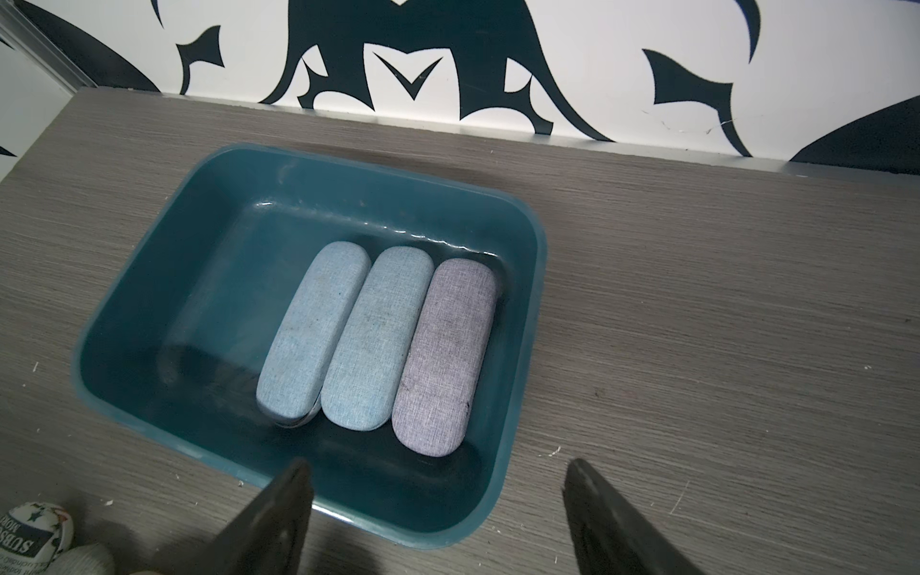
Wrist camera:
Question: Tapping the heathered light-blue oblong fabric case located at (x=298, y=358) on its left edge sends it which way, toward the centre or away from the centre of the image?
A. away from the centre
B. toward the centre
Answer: B

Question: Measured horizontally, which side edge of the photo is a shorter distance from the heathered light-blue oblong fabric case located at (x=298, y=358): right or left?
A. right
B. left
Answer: B

